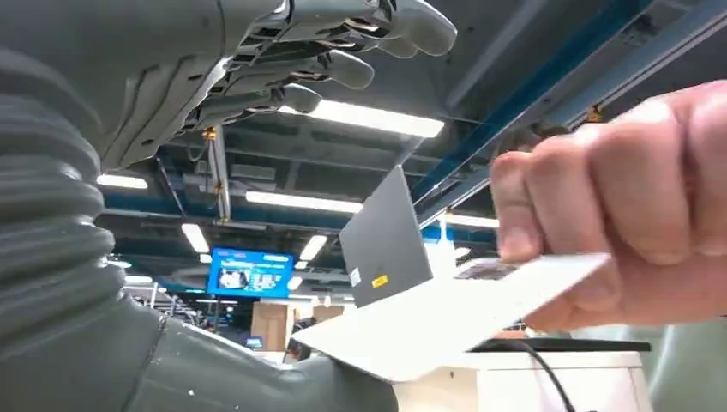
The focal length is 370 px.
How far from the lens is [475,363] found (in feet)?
1.31

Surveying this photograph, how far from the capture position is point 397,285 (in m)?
0.59

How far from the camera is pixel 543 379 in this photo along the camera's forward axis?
38.3 cm

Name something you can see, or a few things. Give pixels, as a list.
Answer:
- white card [447, 313]
